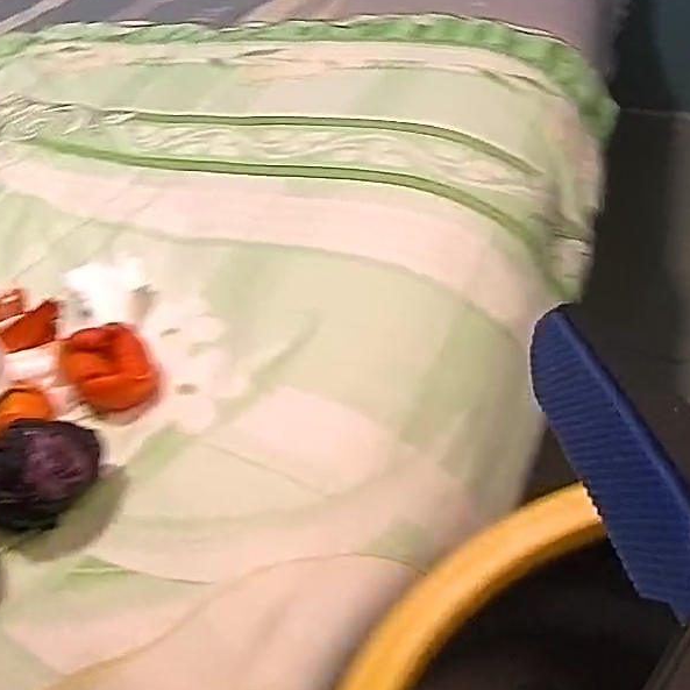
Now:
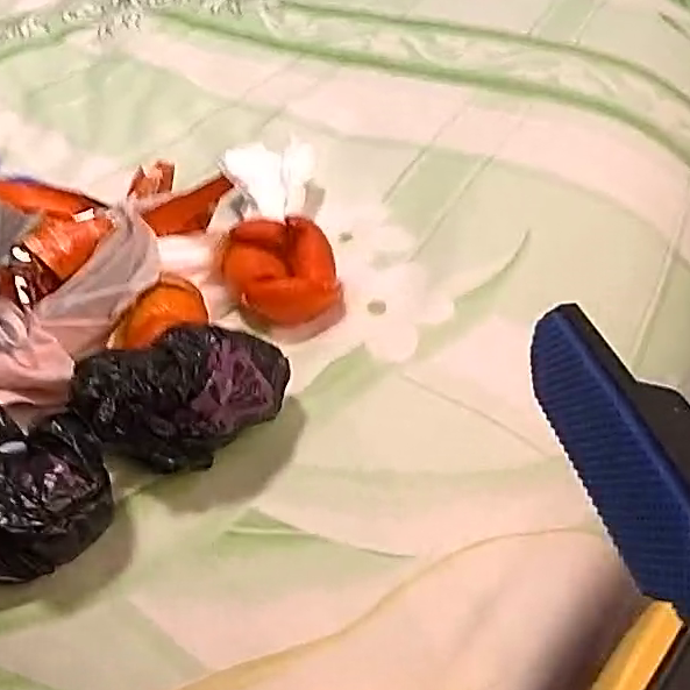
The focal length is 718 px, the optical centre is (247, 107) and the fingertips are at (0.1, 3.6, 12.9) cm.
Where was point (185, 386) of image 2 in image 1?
[14, 466]
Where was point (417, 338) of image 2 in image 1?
[215, 410]
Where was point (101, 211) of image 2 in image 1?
out of view
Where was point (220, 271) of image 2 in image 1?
[64, 373]
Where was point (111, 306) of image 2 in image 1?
out of view
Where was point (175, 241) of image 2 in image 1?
[26, 353]
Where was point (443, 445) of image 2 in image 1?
[237, 493]
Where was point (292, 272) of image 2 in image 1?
[114, 369]
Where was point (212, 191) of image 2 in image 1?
[48, 309]
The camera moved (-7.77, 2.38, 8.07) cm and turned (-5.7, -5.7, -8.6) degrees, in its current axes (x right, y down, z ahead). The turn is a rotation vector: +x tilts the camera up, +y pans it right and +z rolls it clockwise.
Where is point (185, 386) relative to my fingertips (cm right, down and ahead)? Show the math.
Match in image 1: (14, 466)
Lens distortion: too large to triangulate
Estimated depth ≈ 23.4 cm
Right of the camera ≈ -2.1 cm
Down from the camera ≈ 9.6 cm
From the fingertips = (right, down, depth) - fingertips = (-2.1, 9.6, 23.4) - (0.1, 3.6, 12.9) = (-2.2, 6.0, 10.5) cm
Would the fingertips close on that exact spot? no
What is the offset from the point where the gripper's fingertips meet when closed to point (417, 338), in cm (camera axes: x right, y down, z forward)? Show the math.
Match in image 1: (215, 410)
Lens distortion: too large to triangulate
Estimated depth ≈ 30.8 cm
Right of the camera ≈ 7.7 cm
Down from the camera ≈ 10.5 cm
From the fingertips = (right, down, depth) - fingertips = (7.7, 10.5, 30.8) - (0.1, 3.6, 12.9) = (7.6, 6.9, 17.9) cm
Would the fingertips close on that exact spot? no
